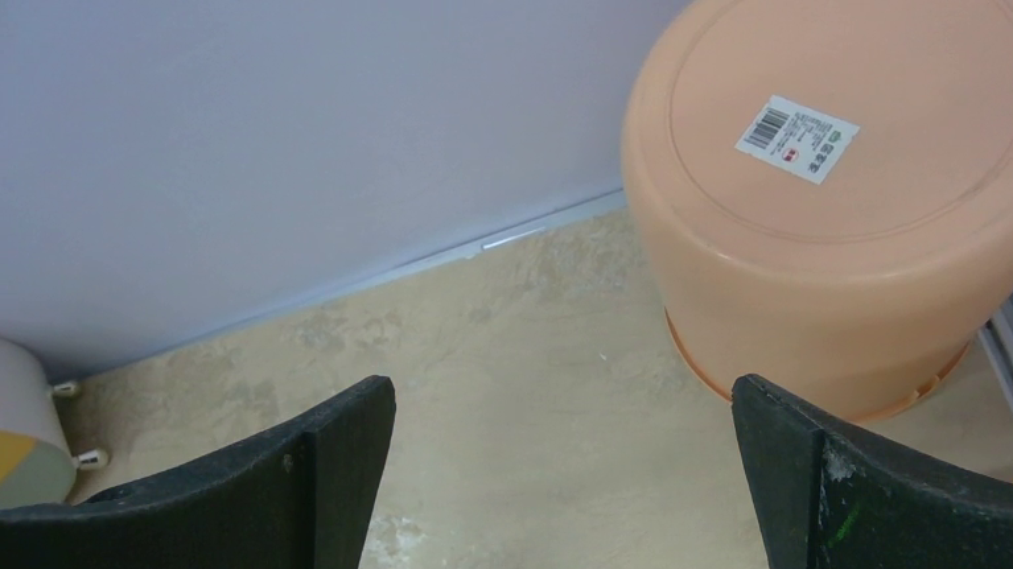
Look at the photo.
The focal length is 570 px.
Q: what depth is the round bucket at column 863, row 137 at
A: 24 cm or so.
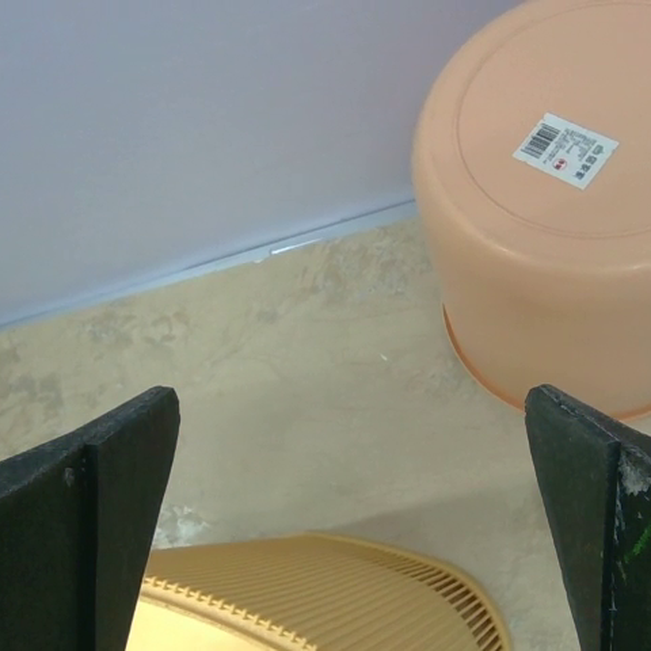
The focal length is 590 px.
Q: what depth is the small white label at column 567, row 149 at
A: 30 cm or so.
